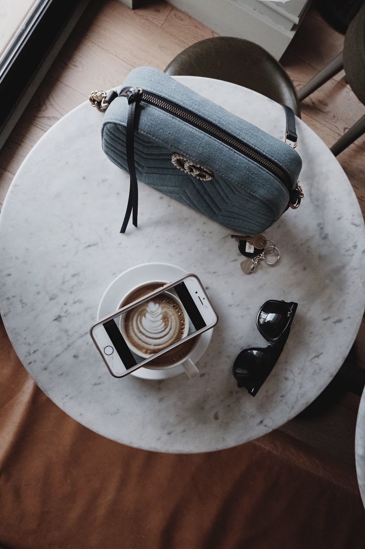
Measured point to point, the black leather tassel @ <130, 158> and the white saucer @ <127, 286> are 15.7 cm apart.
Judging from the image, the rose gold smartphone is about 13.9 cm long.
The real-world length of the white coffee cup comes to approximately 12.5 cm.
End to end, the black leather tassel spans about 16.8 cm.
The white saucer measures 14.5 cm across.
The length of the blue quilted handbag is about 27.2 cm.
